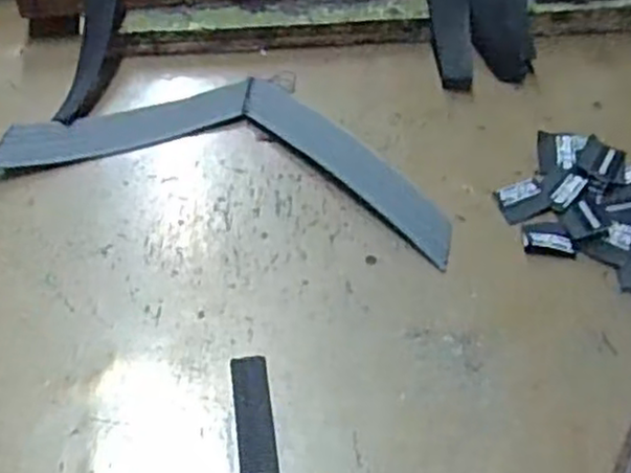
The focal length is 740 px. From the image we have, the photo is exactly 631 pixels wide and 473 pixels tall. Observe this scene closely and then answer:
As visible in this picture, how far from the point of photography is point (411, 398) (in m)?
0.328

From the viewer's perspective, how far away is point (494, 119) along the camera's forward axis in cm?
41.6

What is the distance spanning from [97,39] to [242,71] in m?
0.082

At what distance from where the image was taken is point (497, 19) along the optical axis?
0.423 m

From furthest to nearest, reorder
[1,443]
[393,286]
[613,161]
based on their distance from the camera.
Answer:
[613,161] > [393,286] > [1,443]

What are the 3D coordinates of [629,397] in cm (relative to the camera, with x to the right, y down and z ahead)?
(13.4, 6.9, 33.6)

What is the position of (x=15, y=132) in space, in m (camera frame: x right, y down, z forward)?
(-0.155, -0.054, 0.366)

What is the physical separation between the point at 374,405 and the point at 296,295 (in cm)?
6.1

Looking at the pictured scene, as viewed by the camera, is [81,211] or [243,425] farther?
[81,211]

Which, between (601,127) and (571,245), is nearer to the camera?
(571,245)

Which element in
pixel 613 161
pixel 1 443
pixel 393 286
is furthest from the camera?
pixel 613 161

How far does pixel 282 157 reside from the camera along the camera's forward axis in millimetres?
388

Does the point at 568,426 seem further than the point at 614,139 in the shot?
No

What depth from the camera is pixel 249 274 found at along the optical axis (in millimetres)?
351

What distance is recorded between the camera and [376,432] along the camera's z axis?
0.319m

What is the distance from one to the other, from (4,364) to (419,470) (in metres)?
0.184

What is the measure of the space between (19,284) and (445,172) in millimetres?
221

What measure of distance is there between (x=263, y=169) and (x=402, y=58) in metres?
0.110

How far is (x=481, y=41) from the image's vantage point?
16.75 inches

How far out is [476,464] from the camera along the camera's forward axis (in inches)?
12.47

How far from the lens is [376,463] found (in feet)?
1.027

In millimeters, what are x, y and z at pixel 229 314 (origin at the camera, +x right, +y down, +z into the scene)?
(-40, 36, 340)

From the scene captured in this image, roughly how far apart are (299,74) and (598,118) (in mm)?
165
